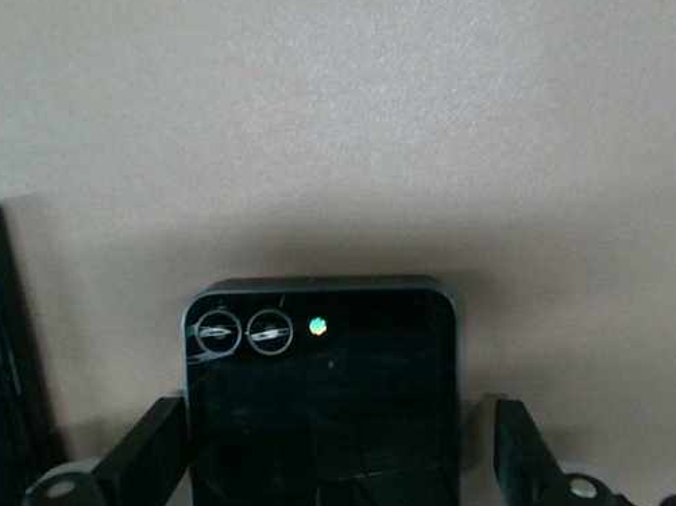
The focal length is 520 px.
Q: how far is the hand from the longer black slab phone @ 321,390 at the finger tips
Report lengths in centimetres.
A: I estimate 3.4 cm.
